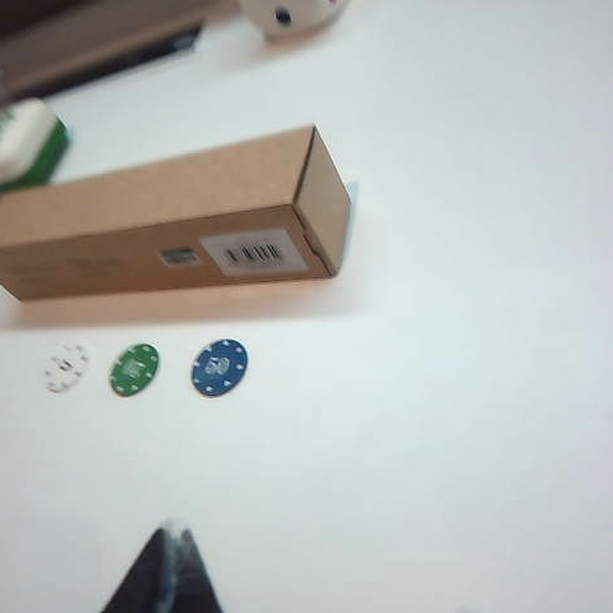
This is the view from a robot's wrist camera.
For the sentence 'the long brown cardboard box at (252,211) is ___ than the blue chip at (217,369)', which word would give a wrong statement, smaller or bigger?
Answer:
Smaller
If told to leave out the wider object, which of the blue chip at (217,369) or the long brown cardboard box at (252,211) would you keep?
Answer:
The blue chip
